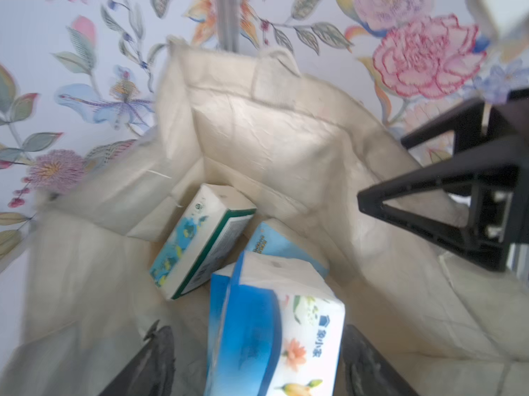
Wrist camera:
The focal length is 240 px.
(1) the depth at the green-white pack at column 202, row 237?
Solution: About 279 mm
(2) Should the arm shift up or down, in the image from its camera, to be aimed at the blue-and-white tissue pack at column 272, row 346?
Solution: Down
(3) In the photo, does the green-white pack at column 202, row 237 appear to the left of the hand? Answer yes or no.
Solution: Yes
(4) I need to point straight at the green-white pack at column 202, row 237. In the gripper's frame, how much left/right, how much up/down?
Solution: 66 mm left, then 69 mm down
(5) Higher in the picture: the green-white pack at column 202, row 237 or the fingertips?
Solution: The green-white pack at column 202, row 237
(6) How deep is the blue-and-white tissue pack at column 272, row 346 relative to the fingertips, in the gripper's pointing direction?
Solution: About 16 mm
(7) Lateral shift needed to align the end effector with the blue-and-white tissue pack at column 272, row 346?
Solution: 7 mm right
